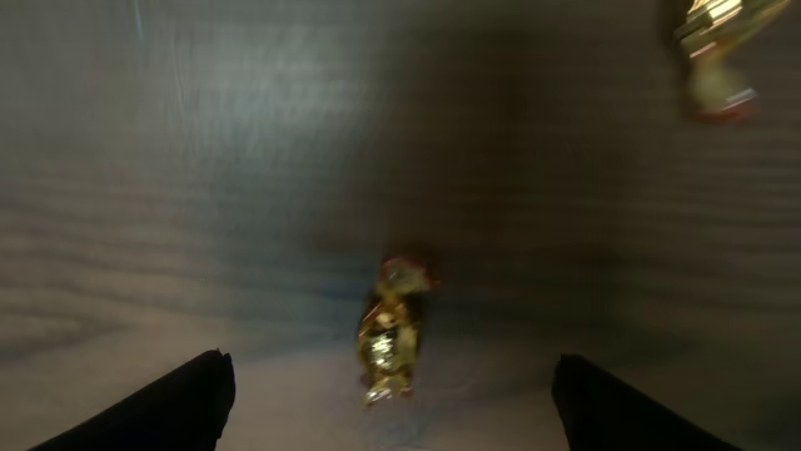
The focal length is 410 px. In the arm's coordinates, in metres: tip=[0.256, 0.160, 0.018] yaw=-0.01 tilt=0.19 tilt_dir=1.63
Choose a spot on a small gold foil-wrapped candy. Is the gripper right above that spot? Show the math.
Small gold foil-wrapped candy: at (391, 328)
Spot straight below the gripper: (401, 301)
Offset right in the image ≈ -0.003 m
Offset up in the image ≈ -0.008 m
Image right, in the arm's axes = (cos(yaw), sin(yaw)) = (cos(-0.01), sin(-0.01)) = (1.000, -0.010)
Image up, in the arm's axes = (-sin(yaw), cos(yaw)) = (0.010, 1.000)
Move = offset right × image right + offset up × image up = -0.003 × (1.000, -0.010) + (-0.008) × (0.010, 1.000) = (-0.003, -0.008) m
Goal = tip + move = (0.256, 0.160) + (-0.003, -0.008) = (0.253, 0.152) m
Distance to move = √((-0.003)² + (-0.008)²) = 0.009 m
Lined up (within 0.02 m)? 0.009 < 0.02, so yes
